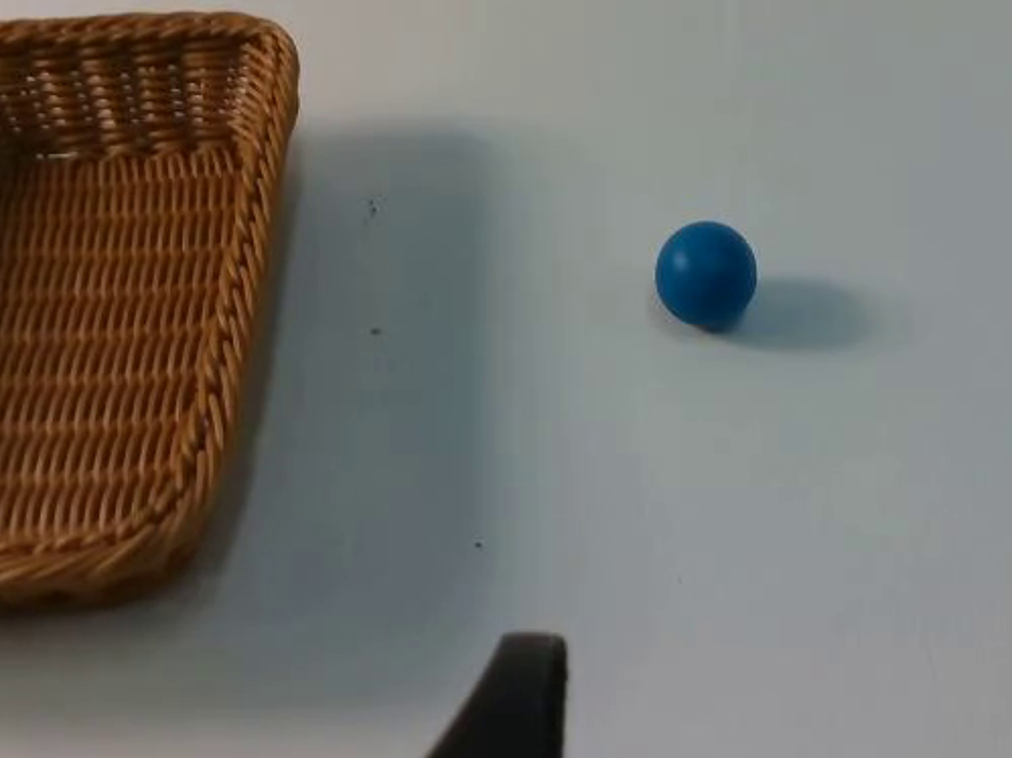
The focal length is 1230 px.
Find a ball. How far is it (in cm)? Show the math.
Position in the image: (706, 270)
Opposite edges: (688, 326), (722, 224)
Size in pixels = √((722 − 688)² + (326 − 224)²) = 108 px
Real size ≈ 4.4 cm
Distance = focal length × real size / size in pixels = 1230 × 4.4 / 108 = 50.1 cm
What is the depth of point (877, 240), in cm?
55.8
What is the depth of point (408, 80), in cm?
64.7
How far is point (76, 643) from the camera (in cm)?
43.8
